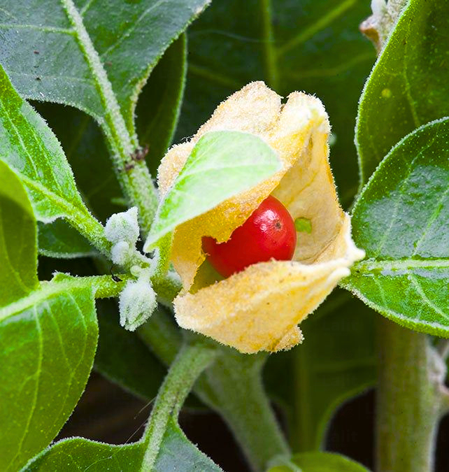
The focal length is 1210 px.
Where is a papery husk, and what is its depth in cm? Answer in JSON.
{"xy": [303, 195], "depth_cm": 9.7}
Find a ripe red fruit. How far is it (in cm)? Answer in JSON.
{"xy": [255, 240], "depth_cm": 9.1}
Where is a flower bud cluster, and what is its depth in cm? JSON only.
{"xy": [125, 256], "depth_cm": 9.5}
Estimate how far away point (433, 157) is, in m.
0.100
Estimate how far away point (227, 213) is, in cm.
8.9
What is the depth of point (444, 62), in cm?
10.3
